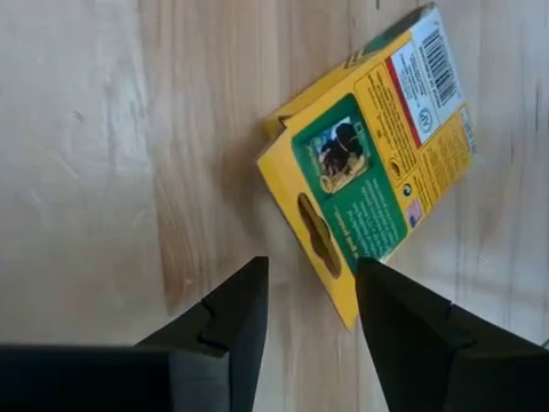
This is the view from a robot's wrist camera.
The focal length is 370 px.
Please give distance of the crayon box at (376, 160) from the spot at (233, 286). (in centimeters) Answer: The spot at (233, 286) lies at a distance from the crayon box at (376, 160) of about 7.7 centimeters.
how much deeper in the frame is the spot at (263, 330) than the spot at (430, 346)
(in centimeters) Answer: The spot at (263, 330) is more remote from the camera than the spot at (430, 346) by 2.8 centimeters.
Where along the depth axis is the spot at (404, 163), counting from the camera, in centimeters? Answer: The spot at (404, 163) sits 14.3 centimeters from the camera.
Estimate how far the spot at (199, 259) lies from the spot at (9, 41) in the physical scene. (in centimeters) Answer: As the crow flies, the spot at (9, 41) to the spot at (199, 259) is 6.9 centimeters.
